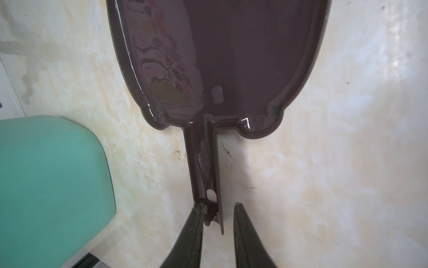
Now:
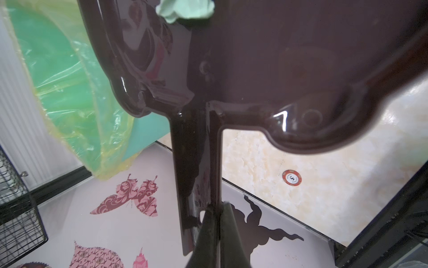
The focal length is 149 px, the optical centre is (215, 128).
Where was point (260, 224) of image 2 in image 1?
out of view
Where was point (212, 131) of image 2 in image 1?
moved
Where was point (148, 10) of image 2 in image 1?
moved
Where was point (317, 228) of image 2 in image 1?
out of view
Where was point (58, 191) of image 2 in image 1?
out of view
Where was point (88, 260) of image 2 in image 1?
out of view
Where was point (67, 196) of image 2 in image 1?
out of view
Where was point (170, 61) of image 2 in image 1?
moved
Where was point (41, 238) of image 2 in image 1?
out of view
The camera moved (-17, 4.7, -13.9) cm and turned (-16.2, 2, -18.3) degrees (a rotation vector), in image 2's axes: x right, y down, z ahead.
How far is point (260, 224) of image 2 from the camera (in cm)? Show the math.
Same point in image 1: out of view, so can't triangulate
Depth by eye ≈ 43.5 cm
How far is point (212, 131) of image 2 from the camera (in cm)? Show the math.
Same point in image 1: it moved, so can't triangulate
Depth by eye ≈ 7.7 cm
